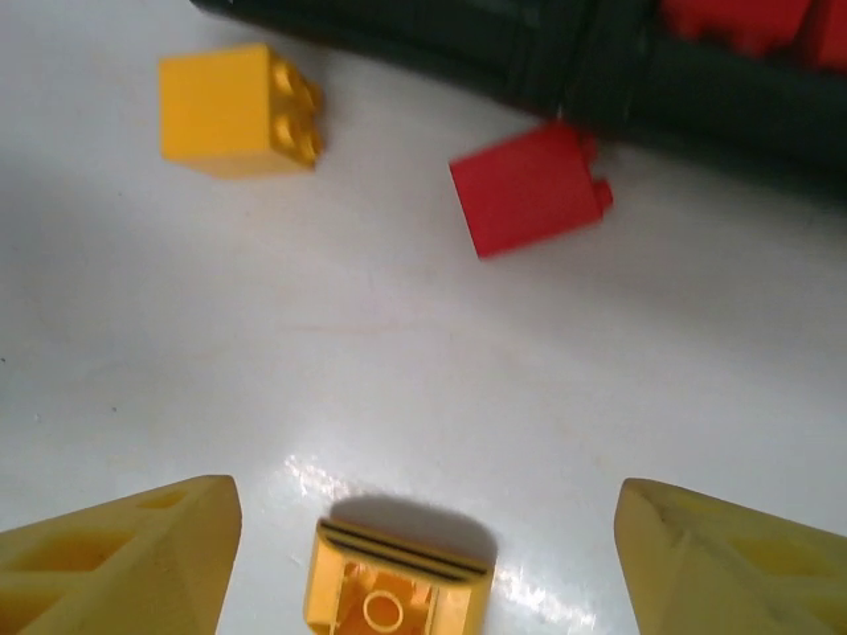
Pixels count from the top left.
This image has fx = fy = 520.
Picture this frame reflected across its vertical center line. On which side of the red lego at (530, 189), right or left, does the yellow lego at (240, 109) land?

right

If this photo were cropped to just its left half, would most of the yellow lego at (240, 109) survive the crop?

yes

